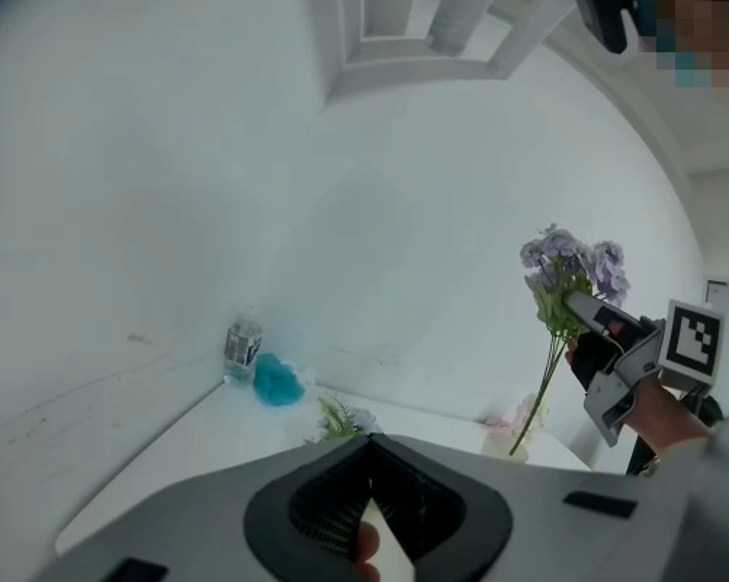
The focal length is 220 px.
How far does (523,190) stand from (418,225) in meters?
0.388

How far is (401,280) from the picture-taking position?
600mm

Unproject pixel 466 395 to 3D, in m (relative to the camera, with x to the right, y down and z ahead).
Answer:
(0.337, 0.333, 0.623)

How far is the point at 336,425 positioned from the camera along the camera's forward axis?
0.288 meters

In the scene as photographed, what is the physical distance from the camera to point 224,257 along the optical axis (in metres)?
0.375

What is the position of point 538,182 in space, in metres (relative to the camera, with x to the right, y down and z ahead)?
(0.573, -0.383, 0.599)

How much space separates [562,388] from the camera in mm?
638

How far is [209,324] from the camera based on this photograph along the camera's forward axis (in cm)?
37.2

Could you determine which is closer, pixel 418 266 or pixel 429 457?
pixel 429 457

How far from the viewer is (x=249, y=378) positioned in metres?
0.465

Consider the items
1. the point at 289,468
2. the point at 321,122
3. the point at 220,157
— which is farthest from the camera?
the point at 321,122

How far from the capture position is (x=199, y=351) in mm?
348

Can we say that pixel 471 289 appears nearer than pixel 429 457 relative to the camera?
No

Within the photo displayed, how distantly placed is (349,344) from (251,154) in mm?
506

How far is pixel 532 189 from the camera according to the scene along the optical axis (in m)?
0.599

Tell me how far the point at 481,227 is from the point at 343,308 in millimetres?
466

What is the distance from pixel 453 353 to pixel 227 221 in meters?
0.657
